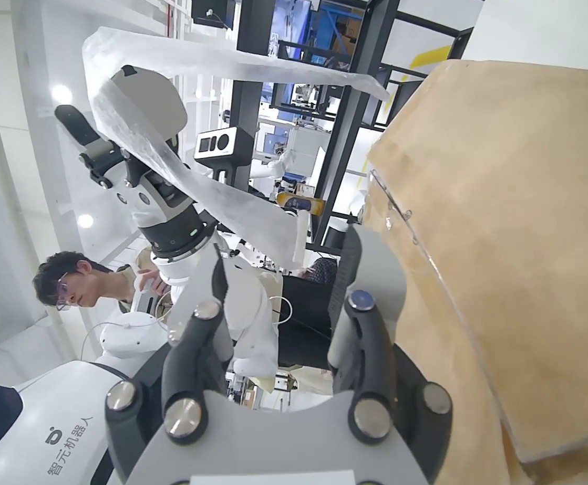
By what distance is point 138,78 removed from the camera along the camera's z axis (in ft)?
0.51

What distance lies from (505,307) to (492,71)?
169 mm

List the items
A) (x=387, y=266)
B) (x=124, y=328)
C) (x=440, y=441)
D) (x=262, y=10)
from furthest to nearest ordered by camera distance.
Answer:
(x=262, y=10) > (x=124, y=328) > (x=387, y=266) > (x=440, y=441)

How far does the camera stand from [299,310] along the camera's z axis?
2.924 ft

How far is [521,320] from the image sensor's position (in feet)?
0.31

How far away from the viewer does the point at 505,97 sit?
5.66 inches

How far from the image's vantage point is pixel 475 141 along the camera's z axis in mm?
152

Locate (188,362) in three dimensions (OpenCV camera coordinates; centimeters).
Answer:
(-2.8, 3.3, 6.8)

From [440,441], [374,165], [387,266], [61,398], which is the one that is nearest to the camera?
[440,441]

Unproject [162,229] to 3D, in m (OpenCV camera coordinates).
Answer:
(-0.127, -0.010, 0.240)

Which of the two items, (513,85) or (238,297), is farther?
(238,297)

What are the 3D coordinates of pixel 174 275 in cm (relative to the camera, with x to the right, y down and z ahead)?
(-13.1, 3.9, 27.5)

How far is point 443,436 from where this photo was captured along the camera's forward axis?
0.205 feet

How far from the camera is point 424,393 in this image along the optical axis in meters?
0.07

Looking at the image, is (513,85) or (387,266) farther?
(513,85)

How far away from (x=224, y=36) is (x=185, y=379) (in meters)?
5.28

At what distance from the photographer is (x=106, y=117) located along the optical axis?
14.2 centimetres

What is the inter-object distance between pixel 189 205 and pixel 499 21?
568 mm

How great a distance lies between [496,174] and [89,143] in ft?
1.04

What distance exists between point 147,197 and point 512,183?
249 millimetres

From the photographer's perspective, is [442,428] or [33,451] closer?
[442,428]

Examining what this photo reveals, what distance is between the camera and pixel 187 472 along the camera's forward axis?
49 mm

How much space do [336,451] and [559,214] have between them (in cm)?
11.7
